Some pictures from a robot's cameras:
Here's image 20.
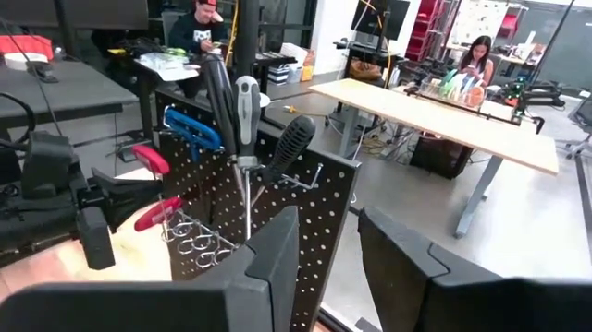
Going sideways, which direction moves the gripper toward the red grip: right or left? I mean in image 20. Left.
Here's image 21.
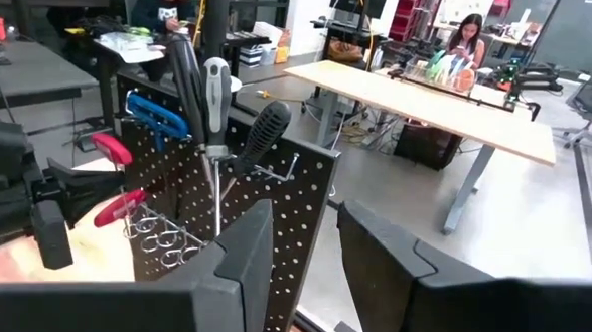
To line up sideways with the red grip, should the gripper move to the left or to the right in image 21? Left.
